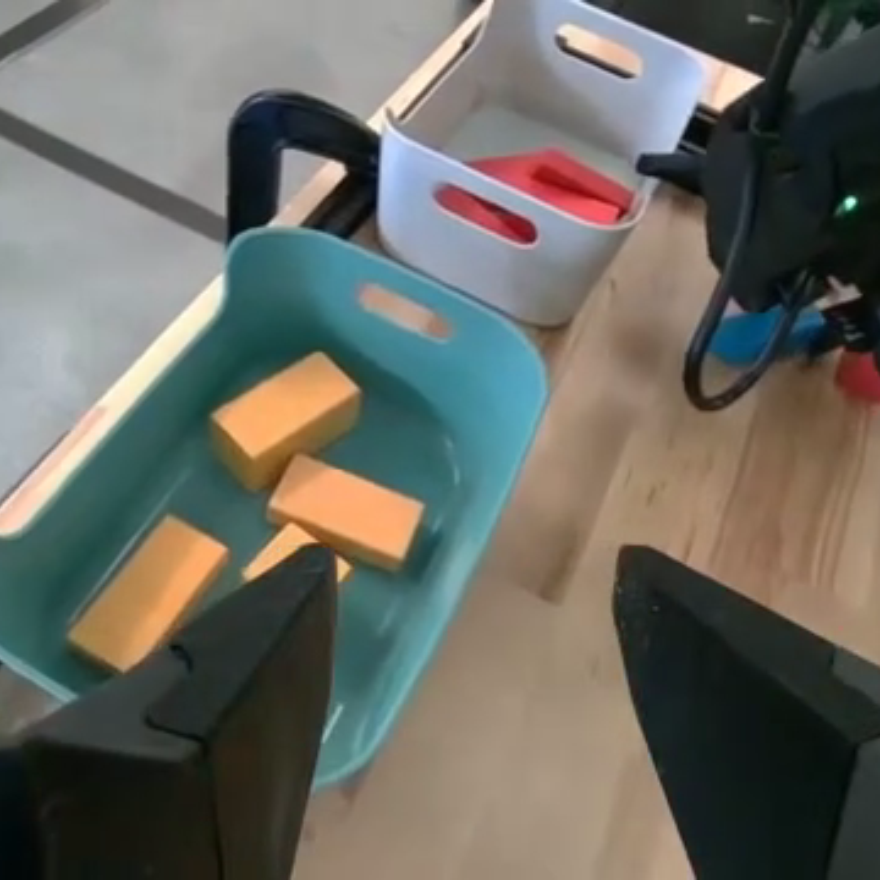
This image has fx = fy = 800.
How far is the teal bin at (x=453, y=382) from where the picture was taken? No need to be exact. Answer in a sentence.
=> The estimated depth of the teal bin at (x=453, y=382) from the camera is 14 inches.
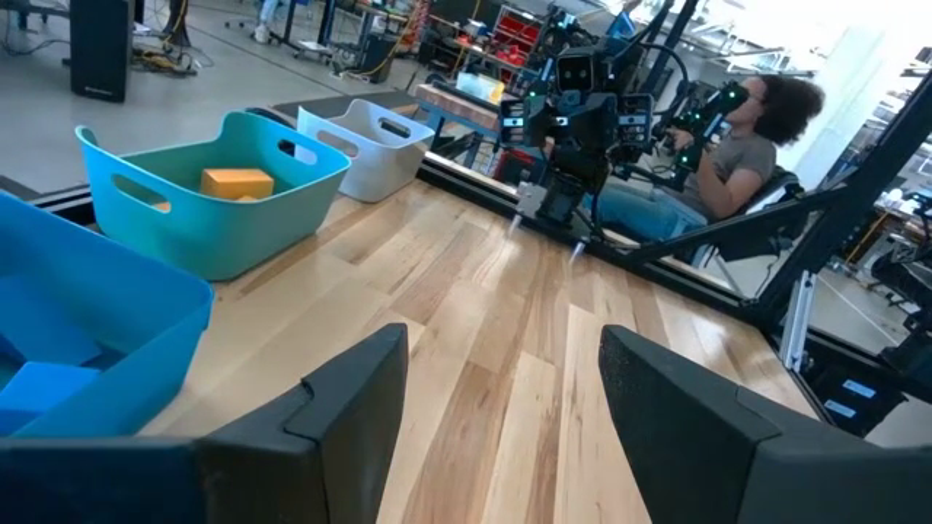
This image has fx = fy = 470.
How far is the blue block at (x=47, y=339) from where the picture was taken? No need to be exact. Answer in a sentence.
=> The estimated depth of the blue block at (x=47, y=339) from the camera is 10 inches.
